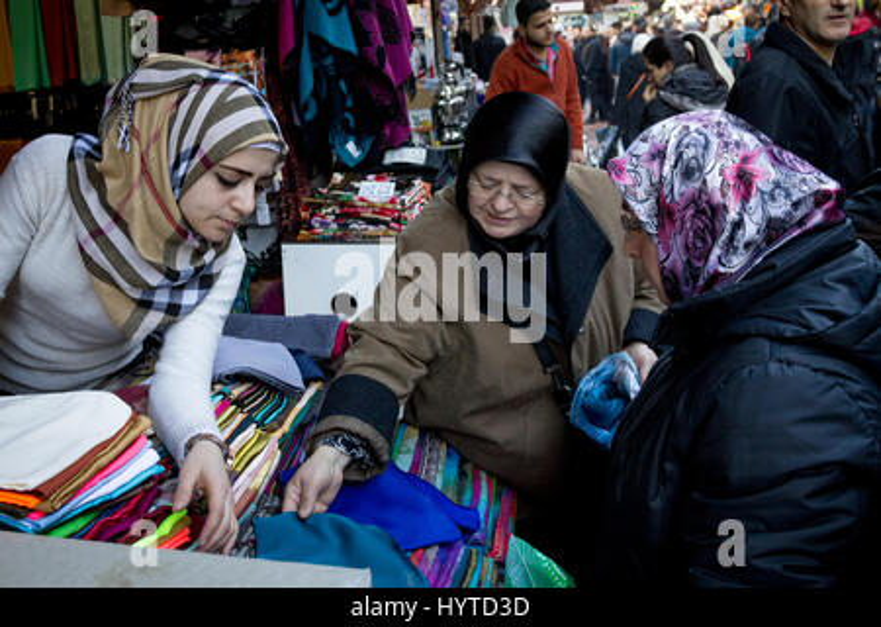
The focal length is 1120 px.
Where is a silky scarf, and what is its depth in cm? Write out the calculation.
Pixel: (153, 185)
Endpoints: (118, 328), (196, 61)
Span in the image = sqrt((196 - 118)^2 + (328 - 61)^2) = 278 px
True span: about 42.1 cm
Depth = focal length * true span / span in the image = 1120 * 42.1 / 278 = 169.6 cm
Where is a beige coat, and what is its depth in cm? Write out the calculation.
Pixel: (486, 353)
Endpoints: (349, 467), (623, 236)
Span in the image = sqrt((623 - 349)^2 + (467 - 236)^2) = 358 px
True span: about 59.5 cm
Depth = focal length * true span / span in the image = 1120 * 59.5 / 358 = 186.1 cm
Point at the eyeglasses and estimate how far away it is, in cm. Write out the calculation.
Pixel: (511, 192)
Endpoints: (468, 185), (543, 202)
Span in the image = sqrt((543 - 468)^2 + (202 - 185)^2) = 77 px
True span: about 12.9 cm
Depth = focal length * true span / span in the image = 1120 * 12.9 / 77 = 187.6 cm
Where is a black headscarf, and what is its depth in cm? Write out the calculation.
Pixel: (531, 151)
Endpoints: (513, 93), (549, 336)
Span in the image = sqrt((549 - 513)^2 + (336 - 93)^2) = 246 px
True span: about 41.6 cm
Depth = focal length * true span / span in the image = 1120 * 41.6 / 246 = 189.4 cm
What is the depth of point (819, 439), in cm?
124.1
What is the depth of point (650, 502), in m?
1.363
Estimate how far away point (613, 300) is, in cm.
191.6
